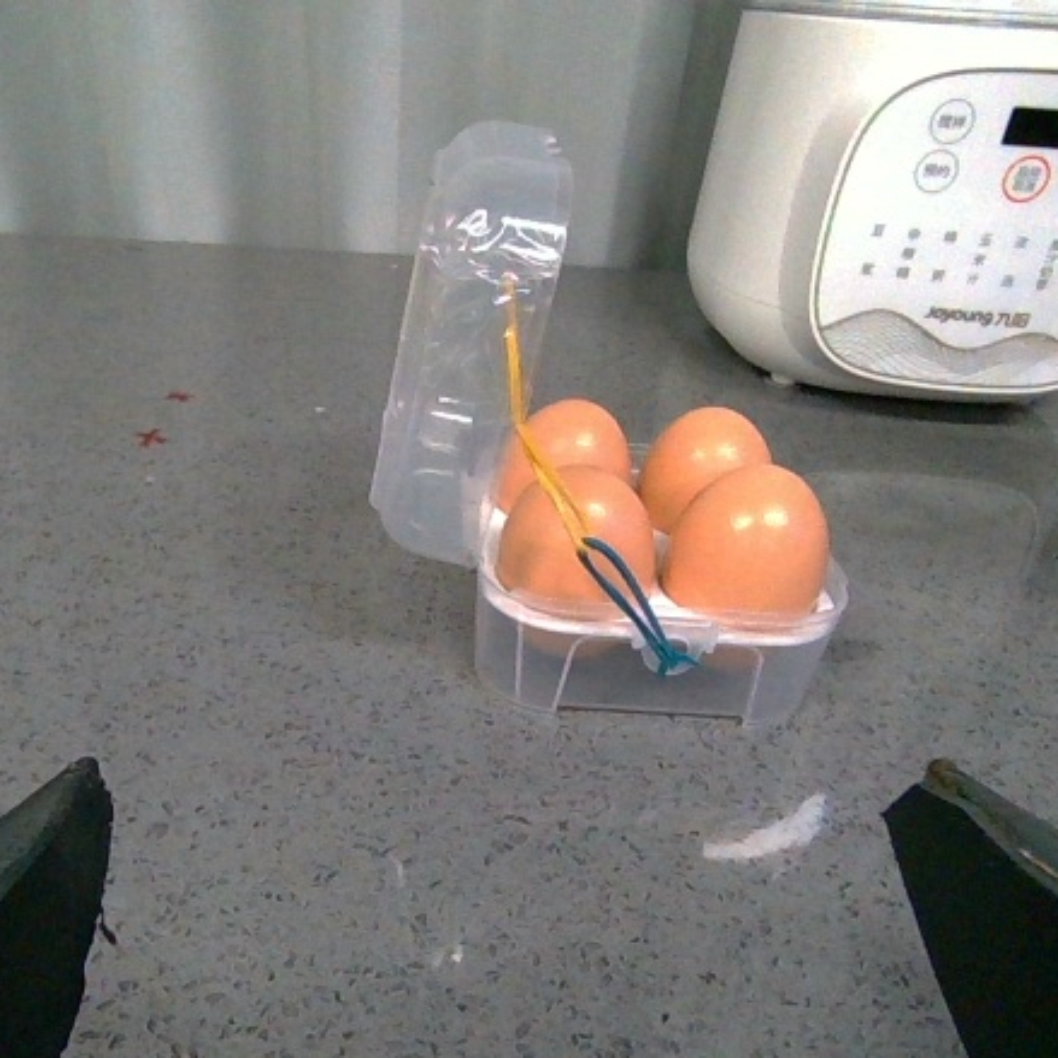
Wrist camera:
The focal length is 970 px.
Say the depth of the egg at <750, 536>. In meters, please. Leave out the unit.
0.243

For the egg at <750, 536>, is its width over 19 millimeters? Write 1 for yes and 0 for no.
1

